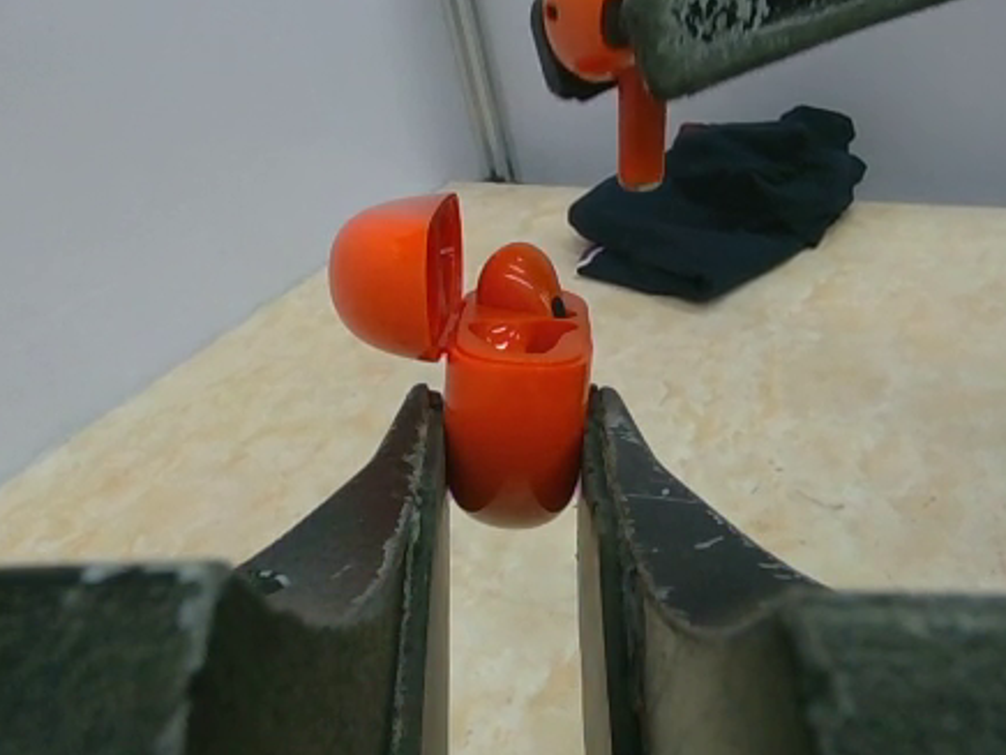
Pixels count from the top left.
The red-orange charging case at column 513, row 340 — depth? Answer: 12.0 centimeters, roughly.
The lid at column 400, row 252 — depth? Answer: 11.8 centimeters, roughly.
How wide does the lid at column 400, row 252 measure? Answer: 1.8 centimeters, roughly.
